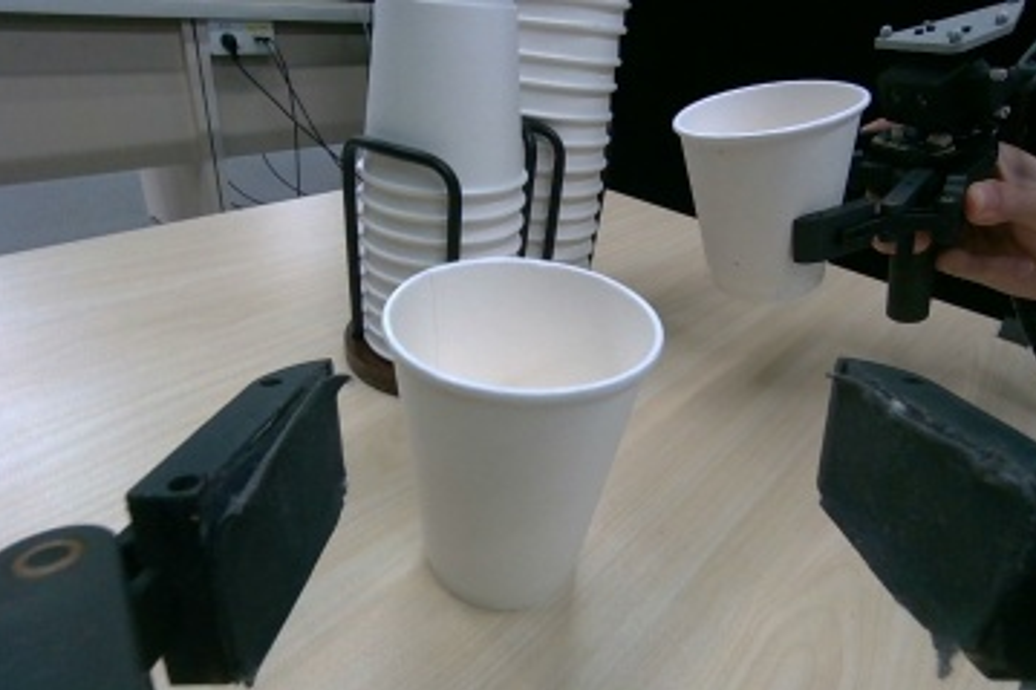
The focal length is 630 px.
To fit around the white paper cup near (523, 420), the fingers should spread 72mm.
The physical length of the white paper cup near (523, 420) comes to roughly 119mm.
